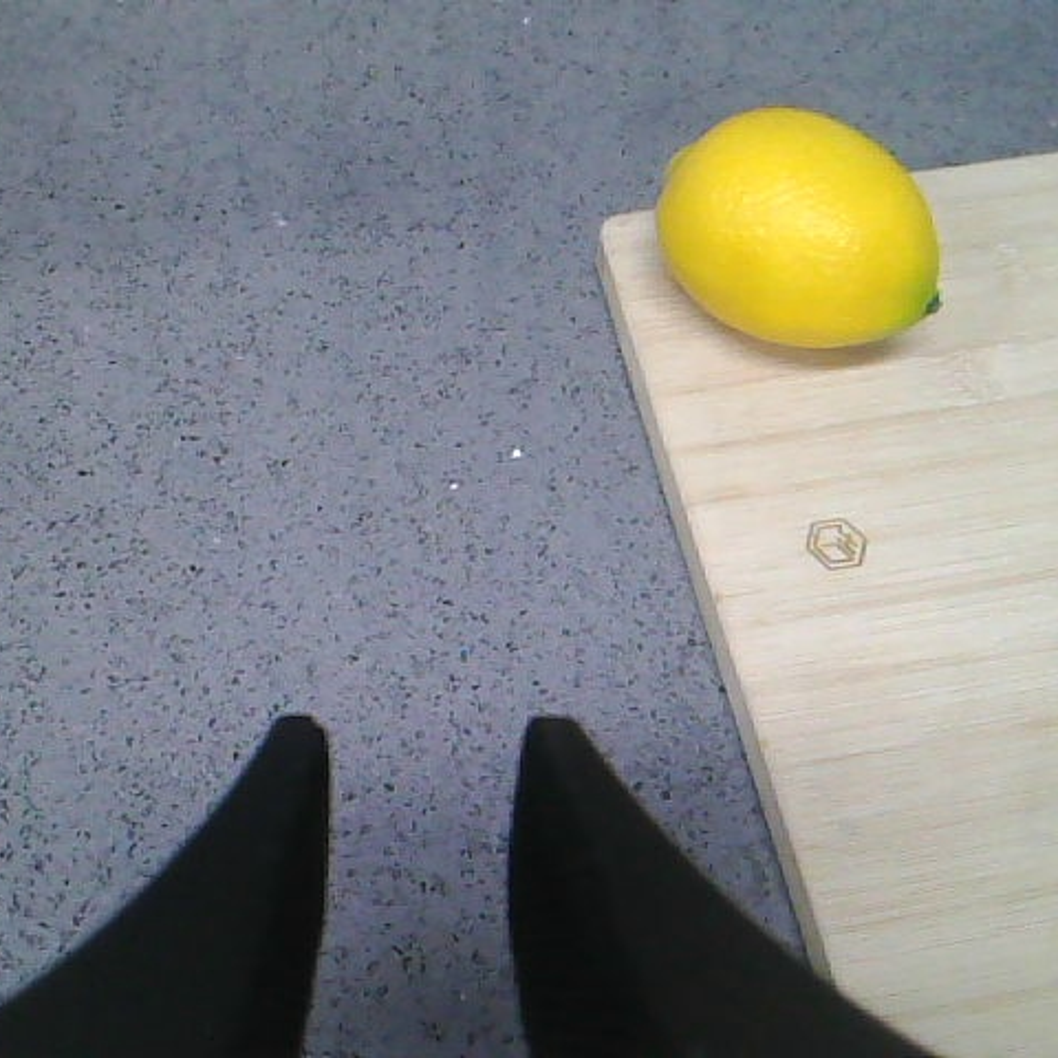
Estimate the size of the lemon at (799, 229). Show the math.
Real size ≈ 6.9 cm
Endpoints: (799, 109), (799, 347)
Apparent size = 347 − 109 = 238 px
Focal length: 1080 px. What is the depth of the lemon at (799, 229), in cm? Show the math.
Distance = focal length × real size ÷ apparent size = 1080 × 6.9 ÷ 238 = 31.3 cm
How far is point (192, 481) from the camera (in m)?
0.360
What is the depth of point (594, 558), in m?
0.342
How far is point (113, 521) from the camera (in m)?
0.354
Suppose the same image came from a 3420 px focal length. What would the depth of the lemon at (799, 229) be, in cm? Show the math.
Distance = focal length × real size ÷ apparent size = 3420 × 6.9 ÷ 238 = 99.2 cm
